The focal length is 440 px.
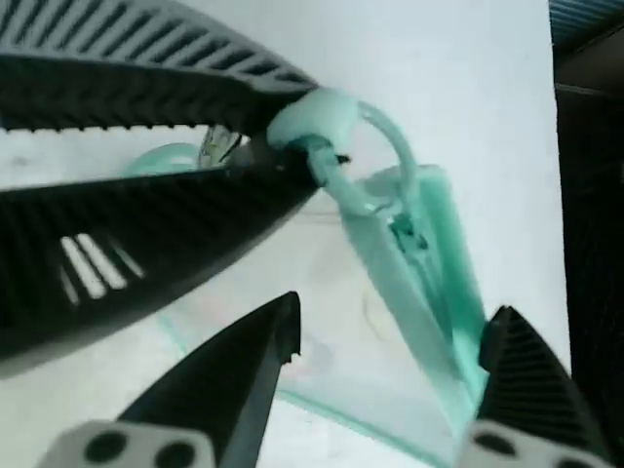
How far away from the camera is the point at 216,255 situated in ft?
0.221

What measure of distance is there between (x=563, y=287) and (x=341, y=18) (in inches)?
12.15

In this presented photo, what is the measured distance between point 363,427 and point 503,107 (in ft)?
0.955

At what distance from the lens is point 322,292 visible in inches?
12.64

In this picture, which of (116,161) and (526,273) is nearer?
(116,161)

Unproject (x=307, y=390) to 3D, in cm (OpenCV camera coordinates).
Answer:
(-1.0, 11.2, 31.6)

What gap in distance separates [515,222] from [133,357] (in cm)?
32.2

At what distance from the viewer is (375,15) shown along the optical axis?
338 millimetres

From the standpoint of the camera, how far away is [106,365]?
26.8 cm

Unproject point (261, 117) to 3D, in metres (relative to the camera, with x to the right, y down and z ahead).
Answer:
(-0.011, -0.022, 0.082)

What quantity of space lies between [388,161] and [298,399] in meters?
0.189

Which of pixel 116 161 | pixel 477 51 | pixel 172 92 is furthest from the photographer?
pixel 477 51

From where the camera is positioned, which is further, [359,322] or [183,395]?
[359,322]

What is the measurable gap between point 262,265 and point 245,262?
0.012 metres

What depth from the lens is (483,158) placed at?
37.7 centimetres

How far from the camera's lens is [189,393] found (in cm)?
9.0

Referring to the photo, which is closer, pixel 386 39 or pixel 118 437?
pixel 118 437

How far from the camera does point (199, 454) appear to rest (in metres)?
0.073

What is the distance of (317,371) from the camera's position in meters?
0.319

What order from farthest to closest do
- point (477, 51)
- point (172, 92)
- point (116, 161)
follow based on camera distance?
point (477, 51) > point (116, 161) > point (172, 92)

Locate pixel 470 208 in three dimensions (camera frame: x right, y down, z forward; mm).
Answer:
(125, -22, 371)

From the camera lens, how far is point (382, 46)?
0.340 metres

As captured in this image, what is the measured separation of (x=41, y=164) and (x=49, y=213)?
22.7 cm
